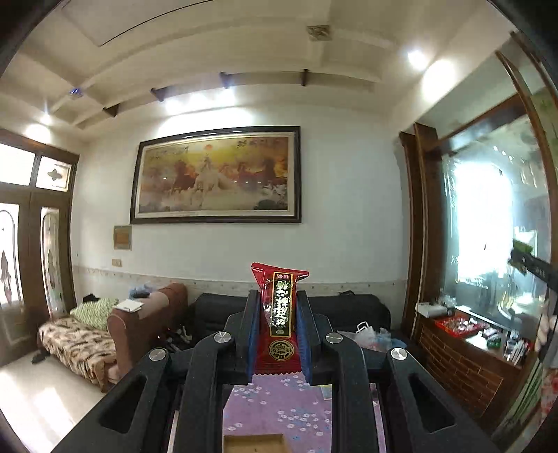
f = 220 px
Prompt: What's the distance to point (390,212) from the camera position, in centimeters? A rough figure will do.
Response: I'd estimate 203 cm.

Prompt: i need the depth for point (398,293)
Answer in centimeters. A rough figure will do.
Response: Somewhere near 201 cm.

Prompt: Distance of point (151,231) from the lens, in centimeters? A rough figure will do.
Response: About 209 cm from the camera.

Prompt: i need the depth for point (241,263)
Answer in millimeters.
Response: Looks like 2075 mm.

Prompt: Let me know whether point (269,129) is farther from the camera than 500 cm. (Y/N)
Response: N.

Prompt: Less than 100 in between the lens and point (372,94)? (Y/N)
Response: Y.

